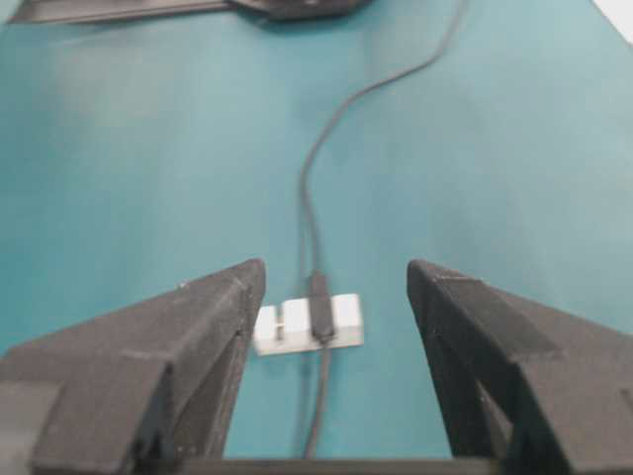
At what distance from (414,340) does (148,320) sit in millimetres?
308

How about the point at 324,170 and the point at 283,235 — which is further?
the point at 324,170

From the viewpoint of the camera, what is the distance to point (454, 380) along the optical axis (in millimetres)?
134

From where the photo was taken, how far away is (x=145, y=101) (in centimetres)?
62.5

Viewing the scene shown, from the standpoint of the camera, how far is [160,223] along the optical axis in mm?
498

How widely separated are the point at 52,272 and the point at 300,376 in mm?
213

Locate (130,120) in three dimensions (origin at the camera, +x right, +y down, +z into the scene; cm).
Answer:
(-16.8, -10.9, 60.5)

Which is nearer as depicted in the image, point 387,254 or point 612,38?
point 387,254

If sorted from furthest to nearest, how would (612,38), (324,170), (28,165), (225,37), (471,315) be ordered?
1. (225,37)
2. (612,38)
3. (28,165)
4. (324,170)
5. (471,315)

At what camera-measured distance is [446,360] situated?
0.455 feet

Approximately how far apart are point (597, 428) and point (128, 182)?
0.494 metres

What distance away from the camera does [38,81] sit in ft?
2.218

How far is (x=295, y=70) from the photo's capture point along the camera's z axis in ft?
2.091

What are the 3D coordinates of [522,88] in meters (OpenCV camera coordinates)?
(0.199, -0.133, 0.576)

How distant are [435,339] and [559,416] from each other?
0.189 ft

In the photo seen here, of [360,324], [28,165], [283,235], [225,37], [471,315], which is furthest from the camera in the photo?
[225,37]

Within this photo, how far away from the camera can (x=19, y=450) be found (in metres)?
0.086

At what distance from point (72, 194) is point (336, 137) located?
23.2cm

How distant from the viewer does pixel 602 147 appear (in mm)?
507

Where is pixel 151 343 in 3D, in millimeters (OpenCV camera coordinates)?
(-24, 17, 98)

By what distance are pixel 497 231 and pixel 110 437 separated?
1.324ft

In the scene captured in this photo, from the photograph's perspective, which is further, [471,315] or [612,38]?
[612,38]

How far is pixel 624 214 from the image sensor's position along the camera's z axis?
17.84 inches
